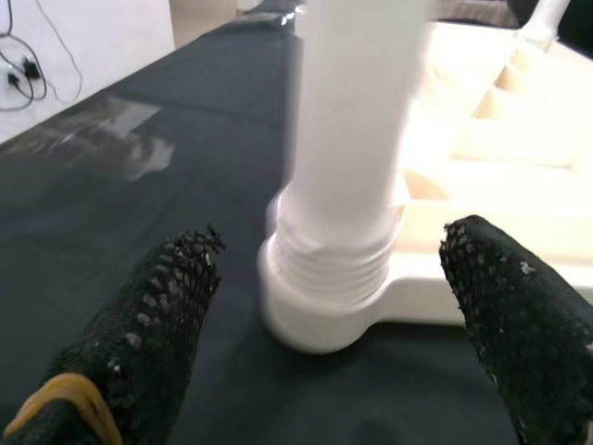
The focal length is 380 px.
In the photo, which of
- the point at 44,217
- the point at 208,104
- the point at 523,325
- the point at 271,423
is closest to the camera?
the point at 523,325

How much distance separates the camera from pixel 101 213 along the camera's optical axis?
0.733 feet

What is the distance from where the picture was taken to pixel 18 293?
17.6 centimetres

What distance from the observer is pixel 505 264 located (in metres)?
0.076

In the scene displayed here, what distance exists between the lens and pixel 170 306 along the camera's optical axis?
0.234 ft

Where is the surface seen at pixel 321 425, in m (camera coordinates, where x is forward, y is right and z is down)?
(0.146, 0.010, 0.082)

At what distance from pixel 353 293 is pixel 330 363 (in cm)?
3.7

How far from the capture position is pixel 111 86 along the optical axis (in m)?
0.357

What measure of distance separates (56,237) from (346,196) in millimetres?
168

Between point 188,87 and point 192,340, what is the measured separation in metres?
0.345

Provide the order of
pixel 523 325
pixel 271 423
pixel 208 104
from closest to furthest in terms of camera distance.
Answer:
pixel 523 325 < pixel 271 423 < pixel 208 104

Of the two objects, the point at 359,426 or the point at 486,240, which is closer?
the point at 486,240

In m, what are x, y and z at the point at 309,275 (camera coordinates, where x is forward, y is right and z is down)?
(0.148, 0.006, 0.023)

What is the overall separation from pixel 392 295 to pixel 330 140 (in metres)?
0.081

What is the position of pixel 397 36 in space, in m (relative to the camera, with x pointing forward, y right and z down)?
(0.098, 0.027, -0.047)

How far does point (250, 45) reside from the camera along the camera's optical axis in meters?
0.501

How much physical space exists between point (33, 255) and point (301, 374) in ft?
0.490

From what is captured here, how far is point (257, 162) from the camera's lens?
284 millimetres

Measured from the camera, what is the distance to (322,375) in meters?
0.161

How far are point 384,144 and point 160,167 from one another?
0.636ft

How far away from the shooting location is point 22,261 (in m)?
0.189

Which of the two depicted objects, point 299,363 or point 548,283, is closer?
point 548,283

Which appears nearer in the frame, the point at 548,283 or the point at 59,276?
the point at 548,283
